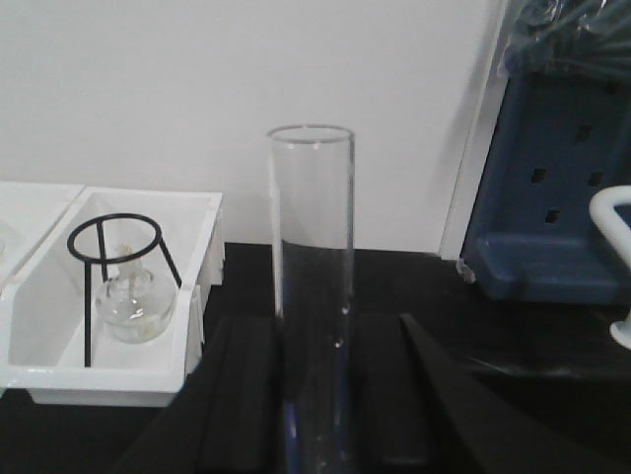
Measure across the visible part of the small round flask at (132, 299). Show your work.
True span ~ 7.5 cm
Edge pixels: (108, 280), (166, 326)
Span in the image = sqrt((166 - 108)**2 + (326 - 280)**2) = 74 px
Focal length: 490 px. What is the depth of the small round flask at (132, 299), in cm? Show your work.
Depth = focal length * true span / span in the image = 490 * 7.5 / 74 = 49.7 cm
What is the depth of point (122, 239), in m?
0.496
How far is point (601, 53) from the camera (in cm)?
45.2
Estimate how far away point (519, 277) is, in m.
0.571
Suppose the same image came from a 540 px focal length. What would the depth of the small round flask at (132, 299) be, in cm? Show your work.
Depth = focal length * true span / span in the image = 540 * 7.5 / 74 = 54.7 cm
